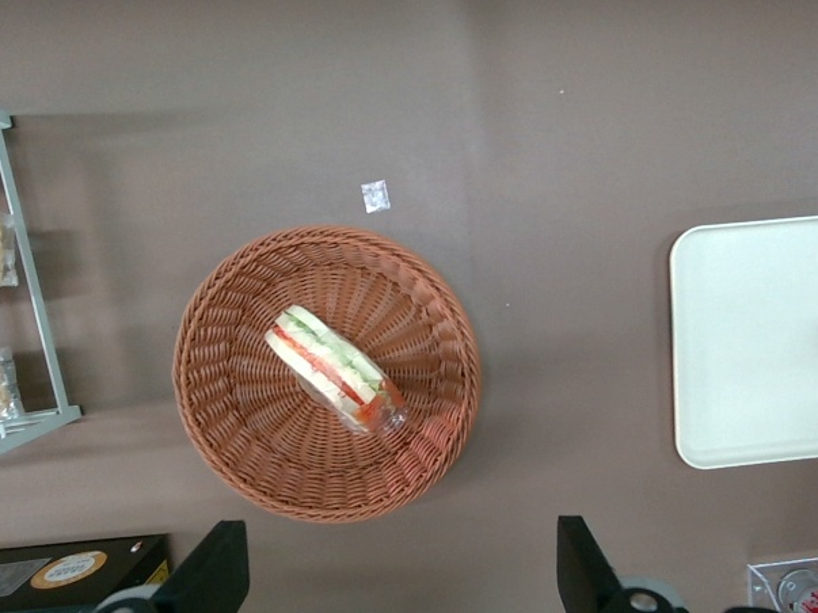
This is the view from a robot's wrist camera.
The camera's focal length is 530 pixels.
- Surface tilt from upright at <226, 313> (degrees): 29
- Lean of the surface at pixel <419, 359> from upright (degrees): 87
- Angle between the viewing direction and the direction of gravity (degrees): 5
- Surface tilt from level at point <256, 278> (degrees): 62
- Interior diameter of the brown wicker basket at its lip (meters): 0.27
